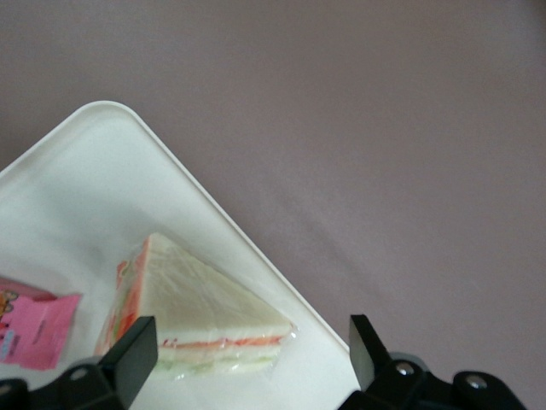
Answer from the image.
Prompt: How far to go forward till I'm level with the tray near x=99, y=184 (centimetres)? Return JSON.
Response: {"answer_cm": 12.9}

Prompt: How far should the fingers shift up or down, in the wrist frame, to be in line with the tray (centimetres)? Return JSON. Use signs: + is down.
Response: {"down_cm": -5.5}

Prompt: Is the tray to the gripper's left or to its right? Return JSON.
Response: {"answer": "left"}

